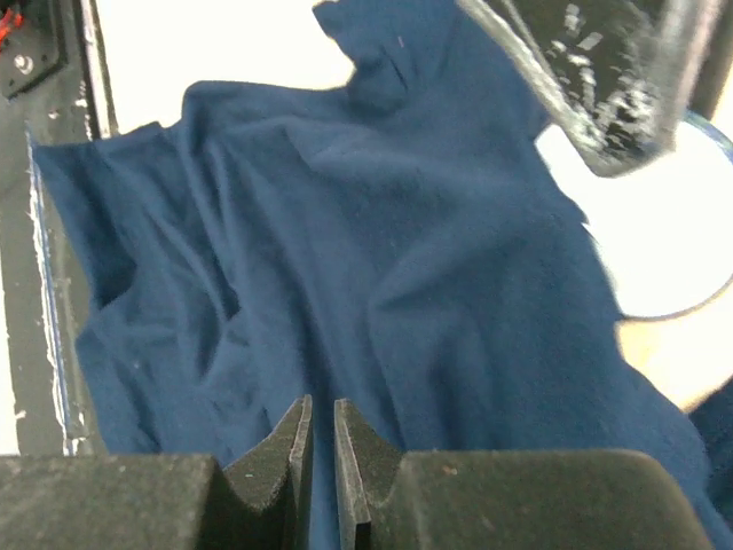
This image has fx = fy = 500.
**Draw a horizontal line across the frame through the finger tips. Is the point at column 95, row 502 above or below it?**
below

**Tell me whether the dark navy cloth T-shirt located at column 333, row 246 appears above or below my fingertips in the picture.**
above

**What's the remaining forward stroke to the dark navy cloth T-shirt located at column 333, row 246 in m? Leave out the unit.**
0.120

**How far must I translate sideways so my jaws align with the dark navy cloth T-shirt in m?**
right: 0.005

